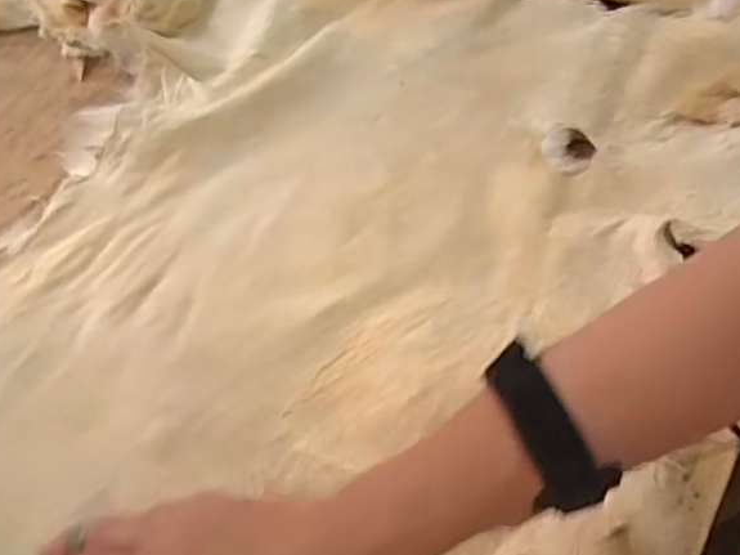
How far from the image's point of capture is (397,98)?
2.114 feet

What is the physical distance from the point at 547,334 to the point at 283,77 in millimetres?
332

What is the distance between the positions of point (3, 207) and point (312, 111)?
241mm

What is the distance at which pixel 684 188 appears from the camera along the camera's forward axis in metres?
0.547

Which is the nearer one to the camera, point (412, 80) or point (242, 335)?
point (242, 335)

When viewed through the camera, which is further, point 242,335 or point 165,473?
point 242,335

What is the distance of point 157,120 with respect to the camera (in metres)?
0.618

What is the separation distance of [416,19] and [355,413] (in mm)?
396

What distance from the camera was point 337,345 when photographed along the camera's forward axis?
0.489 meters

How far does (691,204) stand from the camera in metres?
0.539

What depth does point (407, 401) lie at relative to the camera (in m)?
0.453

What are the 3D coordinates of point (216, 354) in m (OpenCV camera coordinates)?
(-0.092, 0.048, 0.487)

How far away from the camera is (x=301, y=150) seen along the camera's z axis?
607 millimetres

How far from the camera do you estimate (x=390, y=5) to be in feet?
2.324

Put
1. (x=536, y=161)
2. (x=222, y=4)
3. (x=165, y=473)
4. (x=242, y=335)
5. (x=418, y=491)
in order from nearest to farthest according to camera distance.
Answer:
(x=418, y=491) → (x=165, y=473) → (x=242, y=335) → (x=536, y=161) → (x=222, y=4)

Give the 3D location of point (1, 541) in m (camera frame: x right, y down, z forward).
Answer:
(-0.195, 0.141, 0.431)

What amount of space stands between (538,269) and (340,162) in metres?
0.183

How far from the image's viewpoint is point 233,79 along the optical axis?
67.3cm

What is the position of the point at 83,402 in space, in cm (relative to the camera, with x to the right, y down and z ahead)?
(-16.8, 7.4, 47.4)

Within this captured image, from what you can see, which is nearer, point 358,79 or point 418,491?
point 418,491

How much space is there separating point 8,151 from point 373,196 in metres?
0.295

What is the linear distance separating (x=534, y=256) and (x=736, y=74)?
9.73 inches

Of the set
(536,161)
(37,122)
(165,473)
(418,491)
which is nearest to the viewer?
(418,491)
